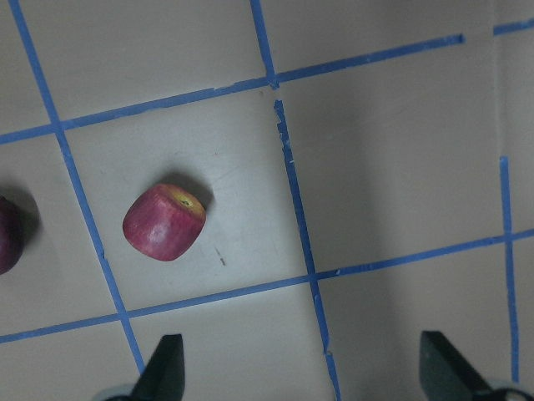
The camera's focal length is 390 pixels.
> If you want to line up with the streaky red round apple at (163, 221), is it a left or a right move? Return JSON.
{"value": "left"}
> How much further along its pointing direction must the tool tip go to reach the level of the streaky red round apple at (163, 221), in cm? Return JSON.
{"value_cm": 23.7}
